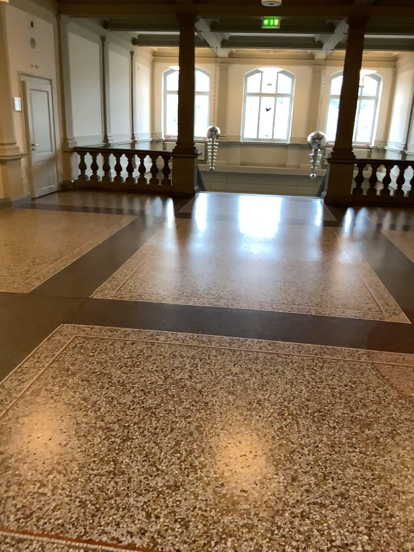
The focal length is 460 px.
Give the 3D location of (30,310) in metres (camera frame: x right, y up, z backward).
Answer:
(-1.43, -0.33, -3.73)

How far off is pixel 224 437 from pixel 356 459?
0.63 metres

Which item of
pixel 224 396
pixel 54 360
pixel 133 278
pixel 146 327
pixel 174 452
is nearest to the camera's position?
pixel 174 452

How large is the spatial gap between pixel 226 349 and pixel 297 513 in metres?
1.43

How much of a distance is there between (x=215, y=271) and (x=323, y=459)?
2809mm

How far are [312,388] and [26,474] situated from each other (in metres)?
1.63

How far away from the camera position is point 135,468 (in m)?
2.08

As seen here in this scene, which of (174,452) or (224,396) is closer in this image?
(174,452)

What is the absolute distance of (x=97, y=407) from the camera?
8.21ft

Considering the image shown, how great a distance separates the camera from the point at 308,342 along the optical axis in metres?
3.36

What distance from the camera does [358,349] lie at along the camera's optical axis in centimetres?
328

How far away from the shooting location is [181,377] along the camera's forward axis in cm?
284

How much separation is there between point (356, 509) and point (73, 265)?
3.72 metres

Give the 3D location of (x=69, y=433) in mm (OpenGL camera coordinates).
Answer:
(-685, -816, -2291)

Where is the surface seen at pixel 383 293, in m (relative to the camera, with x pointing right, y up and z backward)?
(1.69, -0.22, -4.38)

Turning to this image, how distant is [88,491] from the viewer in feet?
6.36

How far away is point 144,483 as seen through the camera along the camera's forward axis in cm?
199

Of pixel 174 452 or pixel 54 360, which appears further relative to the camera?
pixel 54 360

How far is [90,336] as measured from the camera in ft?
10.9

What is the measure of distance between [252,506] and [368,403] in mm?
1060

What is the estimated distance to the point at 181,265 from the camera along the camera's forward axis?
4980mm

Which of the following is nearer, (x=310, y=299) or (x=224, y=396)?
(x=224, y=396)

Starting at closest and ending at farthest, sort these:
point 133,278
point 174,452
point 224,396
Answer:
point 174,452 → point 224,396 → point 133,278
